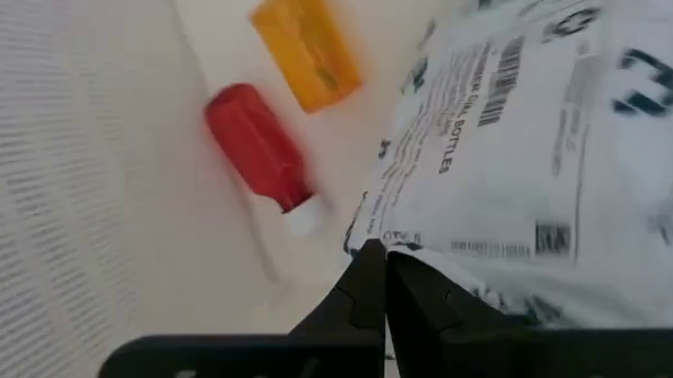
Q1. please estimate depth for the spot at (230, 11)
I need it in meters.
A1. 0.253 meters.

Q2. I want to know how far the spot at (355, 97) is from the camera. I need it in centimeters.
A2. Estimated at 23.5 centimeters.

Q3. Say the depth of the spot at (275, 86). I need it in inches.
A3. Around 10.0 inches.

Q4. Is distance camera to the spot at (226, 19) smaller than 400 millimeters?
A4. Yes.

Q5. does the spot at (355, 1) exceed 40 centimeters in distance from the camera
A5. No.

